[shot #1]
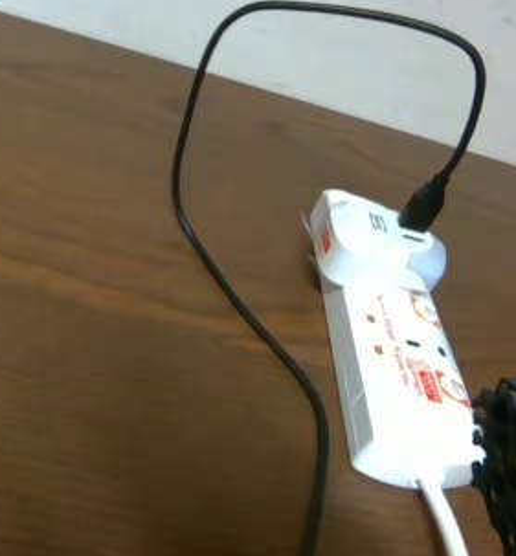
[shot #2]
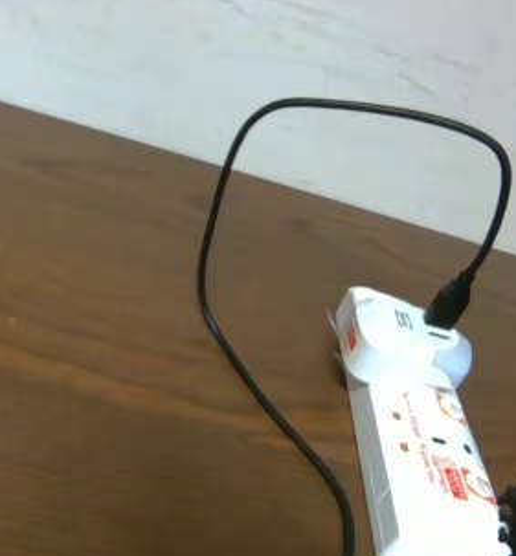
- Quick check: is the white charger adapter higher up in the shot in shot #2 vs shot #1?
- No.
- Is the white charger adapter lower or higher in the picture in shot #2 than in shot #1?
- Lower.
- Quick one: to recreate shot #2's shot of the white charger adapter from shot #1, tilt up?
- Yes.
